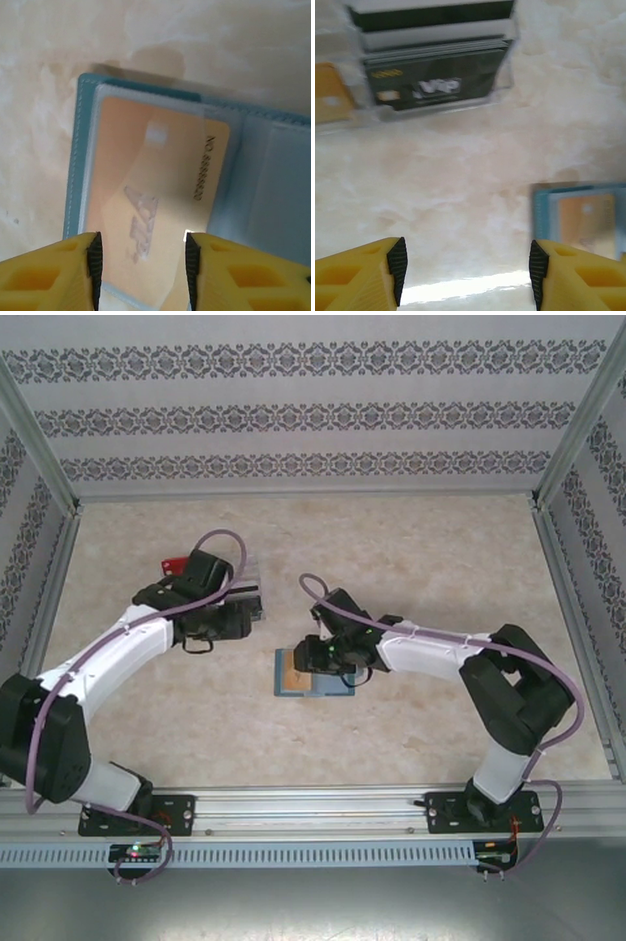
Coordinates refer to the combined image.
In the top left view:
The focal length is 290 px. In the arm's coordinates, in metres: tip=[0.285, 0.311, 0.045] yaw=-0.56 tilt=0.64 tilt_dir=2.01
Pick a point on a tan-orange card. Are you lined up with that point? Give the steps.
Tan-orange card: at (150, 177)
Where the gripper would land, going straight down: (176, 220)
Offset right in the picture ≈ -0.011 m
Offset up in the picture ≈ 0.016 m
Picture right, in the arm's axes = (cos(yaw), sin(yaw)) = (cos(-0.56), sin(-0.56)) = (0.847, -0.531)
Picture up, in the arm's axes = (-sin(yaw), cos(yaw)) = (0.531, 0.847)
Move = offset right × picture right + offset up × picture up = -0.011 × (0.847, -0.531) + 0.016 × (0.531, 0.847) = (-0.001, 0.019) m
New position = tip + move = (0.285, 0.311) + (-0.001, 0.019) = (0.284, 0.330) m
Distance to move = √((-0.001)² + 0.019²) = 0.019 m
Lined up (within 0.02 m)? 0.019 < 0.02, so yes
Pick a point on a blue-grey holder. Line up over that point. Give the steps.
Blue-grey holder: at (305, 201)
Where the gripper would land, going straight down: (176, 220)
Offset right in the picture ≈ 0.044 m
Offset up in the picture ≈ 0.015 m
Picture right, in the arm's axes = (cos(yaw), sin(yaw)) = (cos(-0.56), sin(-0.56)) = (0.847, -0.531)
Picture up, in the arm's axes = (-sin(yaw), cos(yaw)) = (0.531, 0.847)
Move = offset right × picture right + offset up × picture up = 0.044 × (0.847, -0.531) + 0.015 × (0.531, 0.847) = (0.045, -0.011) m
New position = tip + move = (0.285, 0.311) + (0.045, -0.011) = (0.330, 0.300) m
Distance to move = √(0.045² + (-0.011)²) = 0.046 m
Lined up already (within 0.02 m)? 0.046 ≥ 0.02, so no
